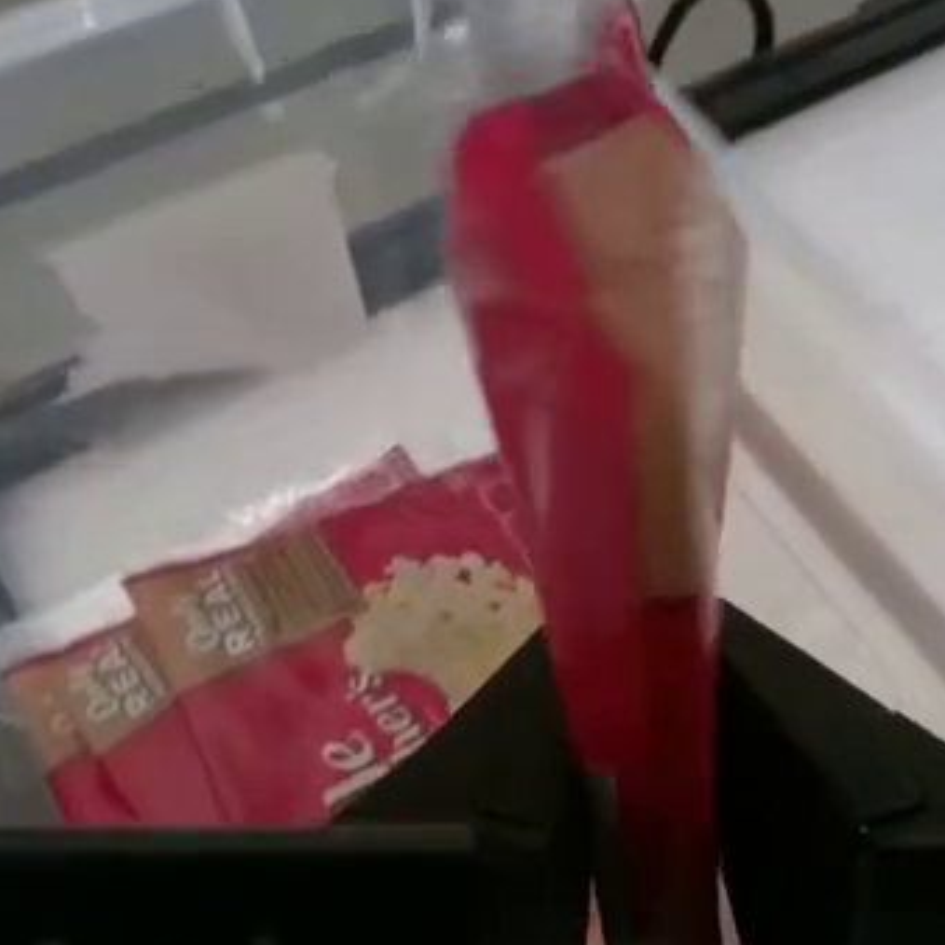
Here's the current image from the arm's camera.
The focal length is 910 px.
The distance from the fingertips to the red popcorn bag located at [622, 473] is 41 millimetres.
